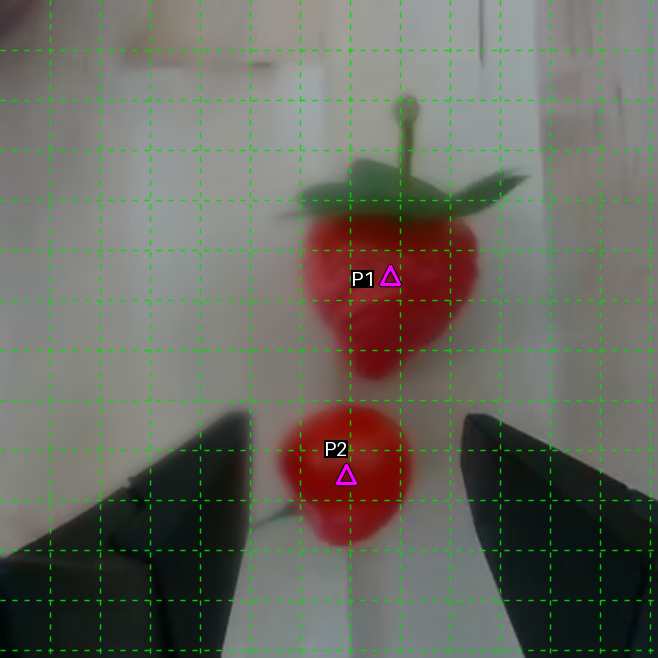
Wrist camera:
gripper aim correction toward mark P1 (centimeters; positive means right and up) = [0.4, 3.1]
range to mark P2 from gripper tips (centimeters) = 0.7
